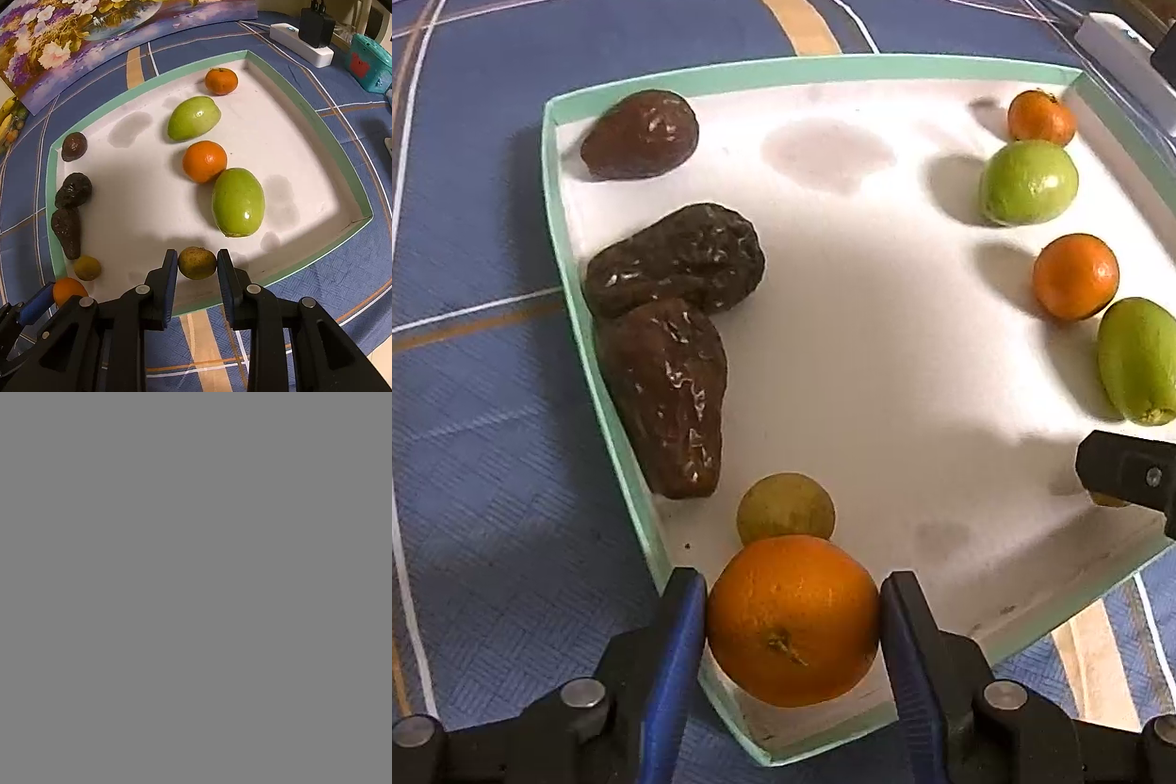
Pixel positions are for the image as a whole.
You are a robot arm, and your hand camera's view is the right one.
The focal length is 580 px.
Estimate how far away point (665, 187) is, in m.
0.203
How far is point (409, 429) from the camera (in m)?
0.158
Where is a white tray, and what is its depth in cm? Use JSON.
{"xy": [902, 350], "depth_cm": 19.4}
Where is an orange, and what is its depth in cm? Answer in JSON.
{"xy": [794, 622], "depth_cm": 11.0}
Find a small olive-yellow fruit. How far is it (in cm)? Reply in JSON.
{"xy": [784, 509], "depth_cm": 14.6}
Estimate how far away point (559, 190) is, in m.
0.192
